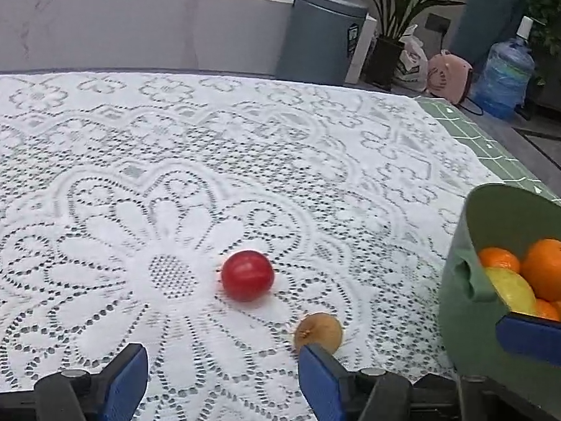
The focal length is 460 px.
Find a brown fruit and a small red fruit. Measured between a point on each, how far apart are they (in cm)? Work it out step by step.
Brown fruit: pixel (320, 328), depth ≈ 24.7 cm
Small red fruit: pixel (248, 274), depth ≈ 26.8 cm
Gap across the image ≈ 4.8 cm
Depth gap = 26.8 − 24.7 = 2.1 cm
Straight-line distance = √(gap across the image² + depth gap²) = √(4.8² + 2.1²) = 5.2 cm
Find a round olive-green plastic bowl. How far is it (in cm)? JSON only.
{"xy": [503, 216], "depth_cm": 30.9}
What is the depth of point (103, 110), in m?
0.425
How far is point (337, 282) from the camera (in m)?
0.308
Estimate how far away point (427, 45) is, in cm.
208.8
